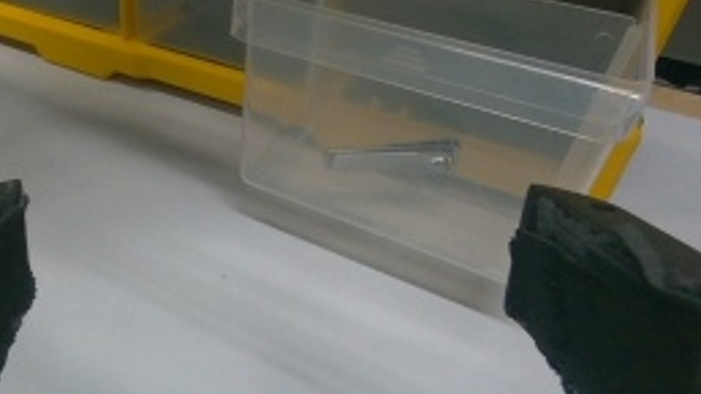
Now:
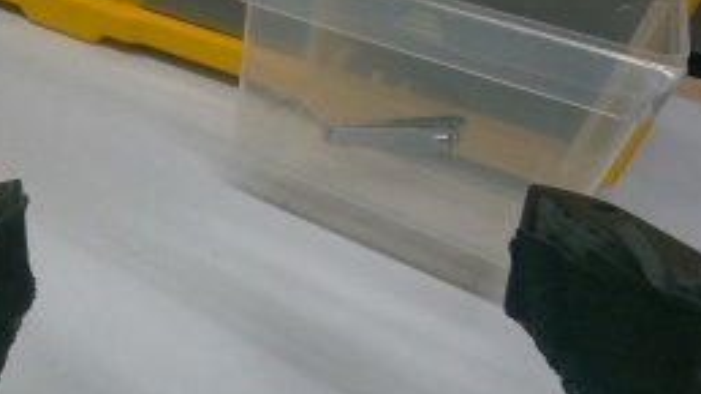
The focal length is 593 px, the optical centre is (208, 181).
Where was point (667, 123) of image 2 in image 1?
[662, 139]
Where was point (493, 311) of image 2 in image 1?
[492, 325]
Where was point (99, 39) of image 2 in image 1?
[110, 75]
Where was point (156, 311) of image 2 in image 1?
[170, 332]
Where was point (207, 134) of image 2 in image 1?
[215, 163]
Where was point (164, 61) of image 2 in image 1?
[172, 94]
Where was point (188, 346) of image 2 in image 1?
[201, 365]
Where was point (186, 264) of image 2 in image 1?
[197, 288]
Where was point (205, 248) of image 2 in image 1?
[215, 272]
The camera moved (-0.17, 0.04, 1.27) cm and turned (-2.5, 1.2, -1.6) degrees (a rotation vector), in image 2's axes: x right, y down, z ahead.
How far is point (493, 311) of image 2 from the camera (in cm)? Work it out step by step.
Same point in image 1: (492, 325)
Lens distortion: small
With the camera's turn undone = (492, 325) rotated by (2.5, -1.2, 1.6) degrees = (471, 304)
Parallax in x = 471 - 493 = -22 px
Pixels from centre = 471 - 208 = 263 px
Depth = (focal length × move right - pixels from centre × move ahead) / parallax = (593 × (-0.17) - 263 × 1.27) / (-22) = (-100.81 - 334.01) / (-22) = -434.82 / (-22) = 19.8 cm
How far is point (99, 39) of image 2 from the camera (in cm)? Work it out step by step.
Same point in image 1: (110, 75)
Lens distortion: small
With the camera's turn undone = (110, 75) rotated by (2.5, -1.2, 1.6) degrees = (100, 45)
Parallax in y = 45 - 39 = 6 px, too small to triangulate
Depth ≈ 34.2 cm
